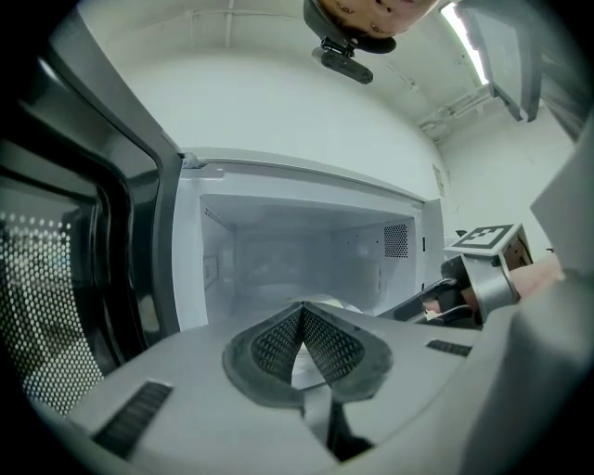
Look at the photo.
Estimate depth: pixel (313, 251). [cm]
Estimated at 41 centimeters.
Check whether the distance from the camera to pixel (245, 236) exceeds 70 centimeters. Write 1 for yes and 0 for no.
0
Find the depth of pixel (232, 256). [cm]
It's 32 centimeters away.
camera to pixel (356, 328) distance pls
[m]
It's roughly 0.06 meters from the lens.
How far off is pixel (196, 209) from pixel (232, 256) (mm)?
My estimate is 251 millimeters.
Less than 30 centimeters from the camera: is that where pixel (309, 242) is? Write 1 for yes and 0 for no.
0
